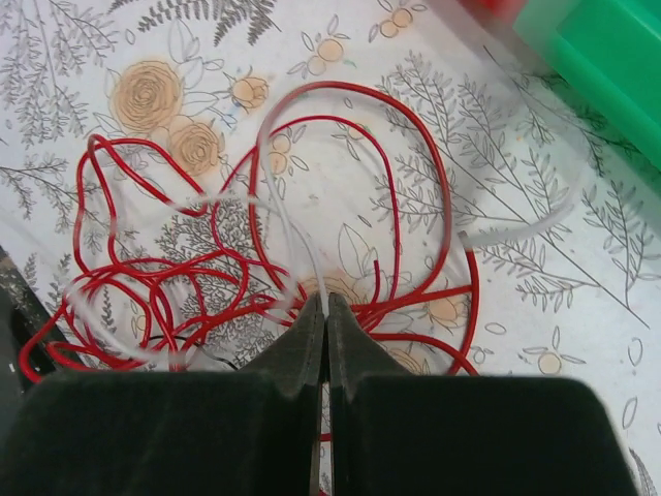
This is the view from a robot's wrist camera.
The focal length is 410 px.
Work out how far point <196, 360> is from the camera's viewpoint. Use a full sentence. In this image, the depth of point <196, 360> is roughly 19.3 centimetres.
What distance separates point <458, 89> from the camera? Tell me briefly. Along the camera's viewing axis, point <458, 89> is 18.4 centimetres out.
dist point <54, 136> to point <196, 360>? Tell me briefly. The distance separating point <54, 136> and point <196, 360> is roughly 14.4 centimetres.
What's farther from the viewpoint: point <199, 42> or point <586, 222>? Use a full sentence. As for point <199, 42> and point <586, 222>, the farther away is point <199, 42>.
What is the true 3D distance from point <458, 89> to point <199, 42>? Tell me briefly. From point <458, 89> to point <199, 42> it is 13.2 centimetres.
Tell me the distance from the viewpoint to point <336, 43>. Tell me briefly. The photo places point <336, 43> at a depth of 19.5 centimetres.
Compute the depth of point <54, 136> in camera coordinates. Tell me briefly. The camera sees point <54, 136> at a depth of 21.7 centimetres.
